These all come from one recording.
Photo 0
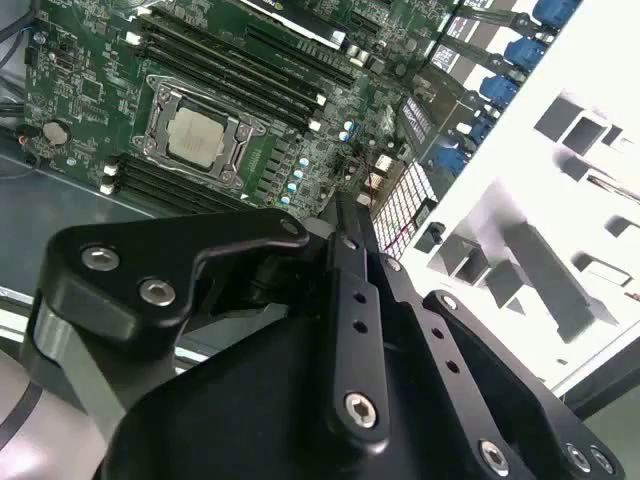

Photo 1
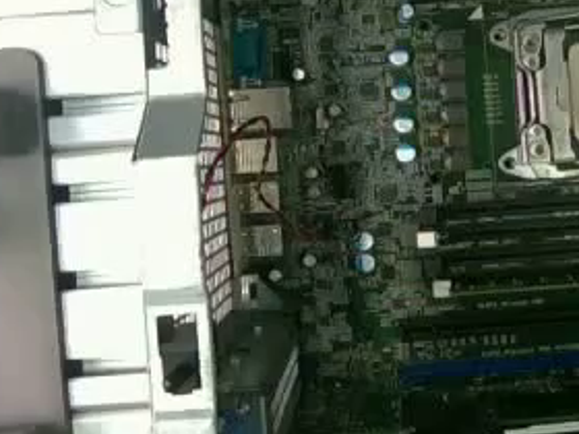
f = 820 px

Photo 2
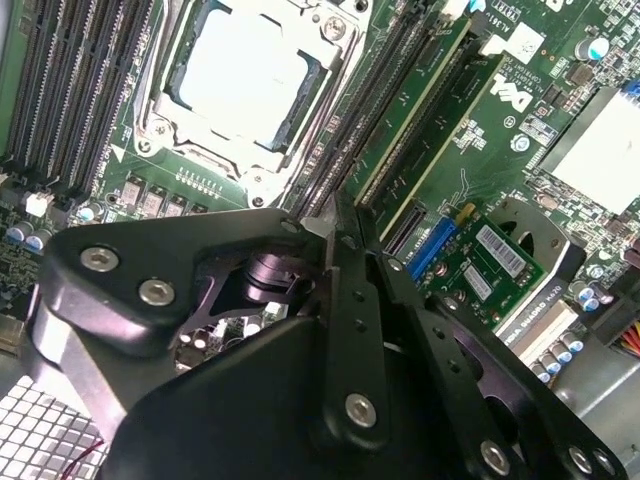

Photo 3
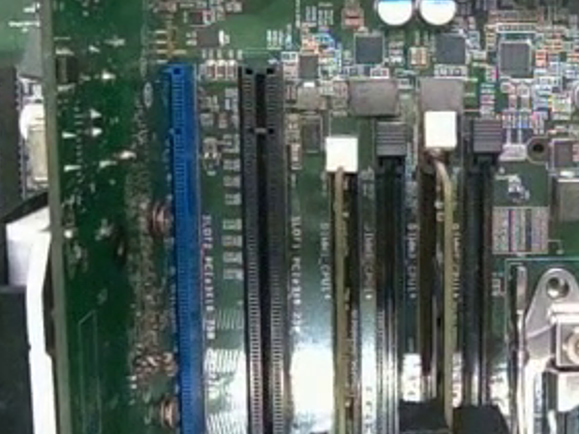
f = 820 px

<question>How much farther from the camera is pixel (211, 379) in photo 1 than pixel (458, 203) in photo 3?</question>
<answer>3.1 centimeters</answer>
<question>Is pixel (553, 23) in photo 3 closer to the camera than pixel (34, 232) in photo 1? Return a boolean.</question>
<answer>True</answer>
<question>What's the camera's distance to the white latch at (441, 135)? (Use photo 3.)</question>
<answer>Approx. 16.7 centimeters</answer>
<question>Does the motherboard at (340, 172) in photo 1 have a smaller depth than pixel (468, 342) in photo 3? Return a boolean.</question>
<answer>False</answer>
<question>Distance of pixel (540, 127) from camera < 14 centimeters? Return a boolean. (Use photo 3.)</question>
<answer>False</answer>
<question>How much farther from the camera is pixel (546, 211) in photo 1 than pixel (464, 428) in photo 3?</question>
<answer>20.0 centimeters</answer>
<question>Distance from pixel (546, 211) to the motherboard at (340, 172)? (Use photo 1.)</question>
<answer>Approx. 9.1 centimeters</answer>
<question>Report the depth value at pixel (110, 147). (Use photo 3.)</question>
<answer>Approx. 14.4 centimeters</answer>
